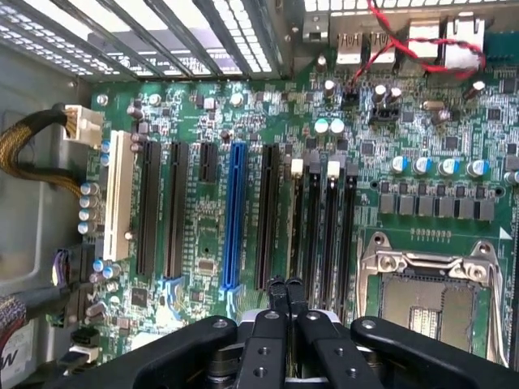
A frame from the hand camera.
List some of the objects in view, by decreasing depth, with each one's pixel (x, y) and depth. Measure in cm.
- blue and silver capacitor: [86, 188], 22.1 cm
- blue and silver capacitor: [105, 144], 21.9 cm
- blue and silver capacitor: [104, 158], 21.9 cm
- blue and silver capacitor: [113, 271], 21.7 cm
- white power connector: [89, 124], 21.2 cm
- black expansion slot: [152, 153], 21.0 cm
- black expansion slot: [179, 156], 20.6 cm
- black expansion slot: [208, 157], 20.2 cm
- blue expansion slot: [237, 177], 20.1 cm
- black memory slot: [268, 194], 19.6 cm
- black memory slot: [295, 264], 19.6 cm
- black memory slot: [310, 269], 19.4 cm
- black memory slot: [325, 299], 19.1 cm
- green motherboard: [392, 198], 18.2 cm
- blue and silver capacitor: [399, 164], 17.9 cm
- blue and silver capacitor: [422, 165], 17.7 cm
- blue and silver capacitor: [449, 166], 17.4 cm
- black expansion slot: [352, 173], 17.3 cm
- blue and silver capacitor: [477, 168], 17.1 cm
- blue and silver capacitor: [512, 178], 17.1 cm

